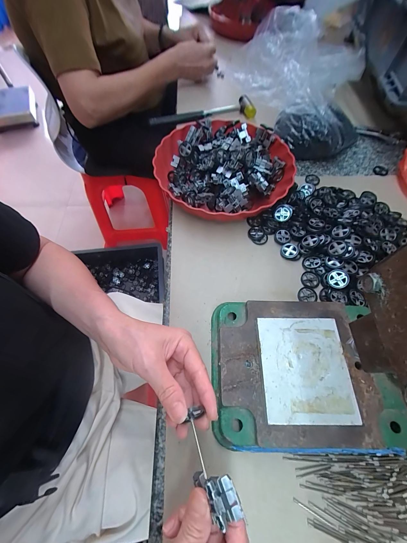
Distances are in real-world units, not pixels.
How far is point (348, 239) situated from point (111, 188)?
1.173 m

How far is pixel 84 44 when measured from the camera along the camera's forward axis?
46.1 centimetres

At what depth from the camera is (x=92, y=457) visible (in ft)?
1.163

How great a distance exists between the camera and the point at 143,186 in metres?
0.864

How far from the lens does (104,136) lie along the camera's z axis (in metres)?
0.751

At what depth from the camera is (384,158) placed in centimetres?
50.5

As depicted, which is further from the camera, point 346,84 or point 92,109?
point 346,84

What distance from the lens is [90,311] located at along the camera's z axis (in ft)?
0.849

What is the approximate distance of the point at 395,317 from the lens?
0.375 ft

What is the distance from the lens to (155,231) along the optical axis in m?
1.078

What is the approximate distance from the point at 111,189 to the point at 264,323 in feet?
3.911

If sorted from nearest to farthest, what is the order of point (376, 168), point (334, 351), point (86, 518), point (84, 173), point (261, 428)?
point (261, 428) → point (334, 351) → point (86, 518) → point (376, 168) → point (84, 173)

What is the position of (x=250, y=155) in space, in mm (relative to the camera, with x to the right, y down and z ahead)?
(77, -189, 376)

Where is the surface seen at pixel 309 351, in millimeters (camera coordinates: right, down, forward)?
(118, 89, 258)

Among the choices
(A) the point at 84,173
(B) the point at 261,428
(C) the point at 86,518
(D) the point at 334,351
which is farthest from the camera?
(A) the point at 84,173

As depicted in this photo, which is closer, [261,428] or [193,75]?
[261,428]

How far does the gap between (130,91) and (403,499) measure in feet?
2.551

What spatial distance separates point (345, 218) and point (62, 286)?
431 mm

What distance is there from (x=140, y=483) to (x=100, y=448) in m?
0.080

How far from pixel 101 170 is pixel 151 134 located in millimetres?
237

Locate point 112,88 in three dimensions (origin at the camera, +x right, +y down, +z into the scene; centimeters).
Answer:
(-19.6, -39.4, 49.7)

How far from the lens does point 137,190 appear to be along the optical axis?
1.345m
